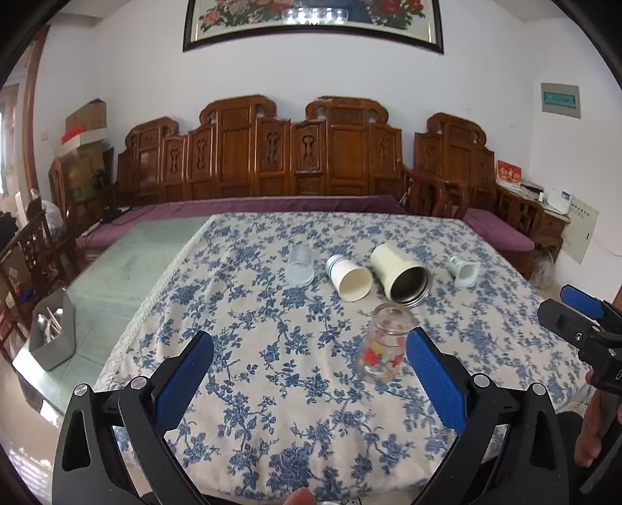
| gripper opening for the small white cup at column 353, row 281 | 6 centimeters |
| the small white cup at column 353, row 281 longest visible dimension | 10 centimeters |
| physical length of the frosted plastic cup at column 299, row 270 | 9 centimeters |
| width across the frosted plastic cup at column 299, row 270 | 5 centimeters |
